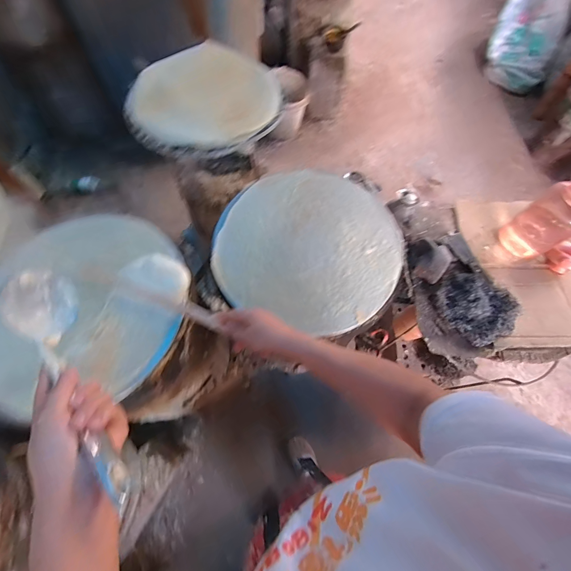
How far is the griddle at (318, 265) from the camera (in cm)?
63.0
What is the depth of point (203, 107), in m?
0.780
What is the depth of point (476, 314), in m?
0.669
